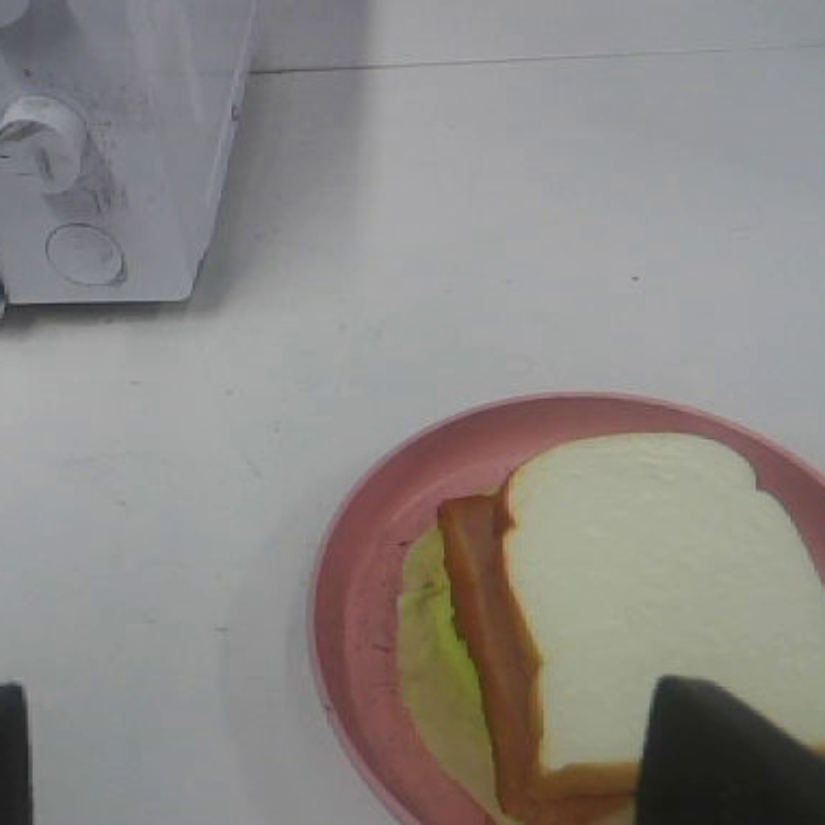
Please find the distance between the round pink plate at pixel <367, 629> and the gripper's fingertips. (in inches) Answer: Approx. 11.3 inches.
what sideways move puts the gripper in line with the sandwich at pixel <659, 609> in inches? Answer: Right by 4.3 inches.
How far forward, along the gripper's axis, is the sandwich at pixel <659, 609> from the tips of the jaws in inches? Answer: Approx. 8.2 inches.
